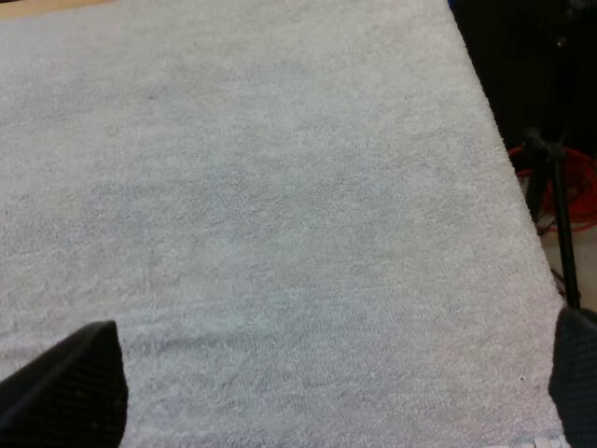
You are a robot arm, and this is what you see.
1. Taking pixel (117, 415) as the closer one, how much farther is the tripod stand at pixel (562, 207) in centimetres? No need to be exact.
80 centimeters
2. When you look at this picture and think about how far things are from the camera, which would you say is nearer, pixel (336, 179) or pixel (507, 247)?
pixel (507, 247)
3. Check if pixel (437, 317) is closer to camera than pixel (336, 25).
yep
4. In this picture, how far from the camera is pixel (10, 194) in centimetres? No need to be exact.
46 centimeters
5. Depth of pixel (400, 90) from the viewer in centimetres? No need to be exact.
49 centimeters
